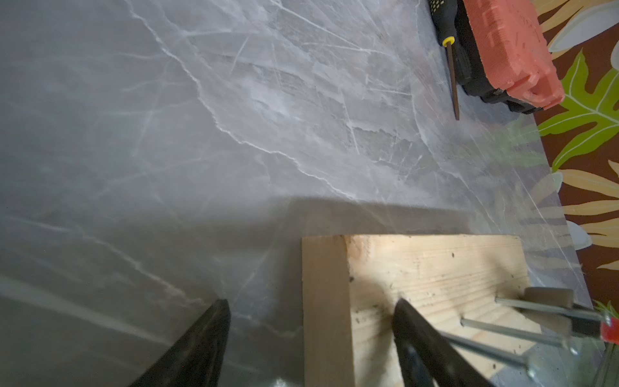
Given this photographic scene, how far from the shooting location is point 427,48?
26.8 cm

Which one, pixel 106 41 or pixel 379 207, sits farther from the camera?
pixel 379 207

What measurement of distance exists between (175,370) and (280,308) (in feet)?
0.188

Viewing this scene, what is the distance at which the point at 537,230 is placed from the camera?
340 mm

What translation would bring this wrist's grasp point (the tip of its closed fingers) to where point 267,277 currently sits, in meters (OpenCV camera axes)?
(-0.021, -0.009, 0.018)

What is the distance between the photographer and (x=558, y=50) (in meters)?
0.495

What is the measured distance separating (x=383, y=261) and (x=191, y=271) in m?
0.088

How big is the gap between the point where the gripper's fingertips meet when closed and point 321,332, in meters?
0.016

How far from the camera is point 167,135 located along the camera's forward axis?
0.102 metres

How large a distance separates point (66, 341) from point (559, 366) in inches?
19.01

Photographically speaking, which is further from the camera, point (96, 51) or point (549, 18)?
point (549, 18)

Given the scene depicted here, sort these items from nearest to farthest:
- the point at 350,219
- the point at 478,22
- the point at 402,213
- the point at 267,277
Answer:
the point at 267,277, the point at 350,219, the point at 402,213, the point at 478,22

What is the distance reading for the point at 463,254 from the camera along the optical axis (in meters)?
0.139

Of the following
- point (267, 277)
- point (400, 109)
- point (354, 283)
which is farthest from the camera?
point (400, 109)

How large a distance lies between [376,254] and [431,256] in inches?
1.70

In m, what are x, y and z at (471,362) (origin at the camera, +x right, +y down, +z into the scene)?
(0.093, 0.091, 0.123)

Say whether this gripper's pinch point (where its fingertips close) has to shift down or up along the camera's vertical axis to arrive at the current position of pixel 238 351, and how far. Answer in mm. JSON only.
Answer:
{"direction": "down", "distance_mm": 18}

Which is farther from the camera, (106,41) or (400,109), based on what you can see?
(400,109)

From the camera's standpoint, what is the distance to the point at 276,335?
4.30 inches

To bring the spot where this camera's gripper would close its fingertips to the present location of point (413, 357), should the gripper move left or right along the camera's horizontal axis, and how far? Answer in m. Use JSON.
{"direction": "right", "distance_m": 0.039}

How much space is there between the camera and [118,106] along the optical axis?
0.095m

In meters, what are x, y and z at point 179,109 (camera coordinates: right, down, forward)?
(-0.063, -0.038, 0.107)

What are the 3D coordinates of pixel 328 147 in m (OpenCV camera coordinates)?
(0.014, -0.028, 0.152)

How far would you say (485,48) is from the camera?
0.882ft

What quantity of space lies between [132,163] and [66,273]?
43mm

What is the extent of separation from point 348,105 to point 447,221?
0.471ft

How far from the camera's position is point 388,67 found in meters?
0.213
